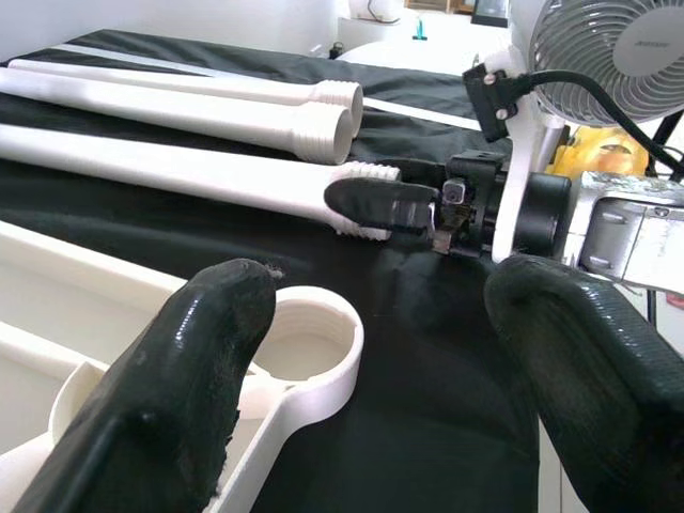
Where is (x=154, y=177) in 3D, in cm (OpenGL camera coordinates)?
(-13.7, 5.0, -30.4)

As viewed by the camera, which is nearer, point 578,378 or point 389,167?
point 578,378

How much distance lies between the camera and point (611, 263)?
21.1 cm

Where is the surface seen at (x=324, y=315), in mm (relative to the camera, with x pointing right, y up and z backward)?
(-12, -33, -219)

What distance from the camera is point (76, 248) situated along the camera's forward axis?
9.12 inches

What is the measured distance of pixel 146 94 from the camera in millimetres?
387

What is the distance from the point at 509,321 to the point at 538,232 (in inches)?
6.00

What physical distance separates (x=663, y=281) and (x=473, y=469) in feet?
0.411

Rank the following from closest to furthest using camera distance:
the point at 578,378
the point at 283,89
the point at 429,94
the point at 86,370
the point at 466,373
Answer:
1. the point at 578,378
2. the point at 86,370
3. the point at 466,373
4. the point at 283,89
5. the point at 429,94

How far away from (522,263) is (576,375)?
26 millimetres

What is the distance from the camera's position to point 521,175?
0.714 feet

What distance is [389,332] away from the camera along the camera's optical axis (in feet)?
0.806

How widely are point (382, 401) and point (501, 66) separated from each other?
172mm

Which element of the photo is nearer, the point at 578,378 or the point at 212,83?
the point at 578,378

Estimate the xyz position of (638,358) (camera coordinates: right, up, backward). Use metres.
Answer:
(0.041, -0.015, -0.060)

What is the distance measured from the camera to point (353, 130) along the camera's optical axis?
373 millimetres

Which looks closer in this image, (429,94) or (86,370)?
(86,370)

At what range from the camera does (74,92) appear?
0.395 metres

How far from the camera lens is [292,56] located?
0.581 m

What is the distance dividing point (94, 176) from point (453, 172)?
26.7 cm

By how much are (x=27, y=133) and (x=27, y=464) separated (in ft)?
0.907

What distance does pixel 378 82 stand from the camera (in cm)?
52.7

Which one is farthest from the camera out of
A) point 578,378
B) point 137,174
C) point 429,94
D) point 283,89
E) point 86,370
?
point 429,94
